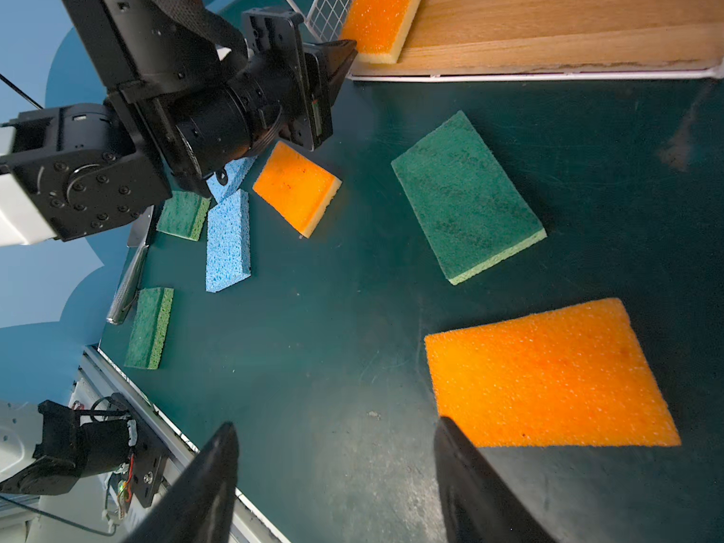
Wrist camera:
Question: To get the tool pointing straight at the orange sponge at [379, 19], which way do I go and by how much in millimeters? Answer in a sentence.
Answer: The end effector points straight at the orange sponge at [379, 19] after shifting 50 mm to the right and 147 mm up.

Question: In gripper-forward terms, how far away is the orange sponge at [379, 19] from the tips in millimeters? Answer in a sentence.
Answer: Depth-wise, along the approach, the orange sponge at [379, 19] lies in front of the fingers by 332 mm.

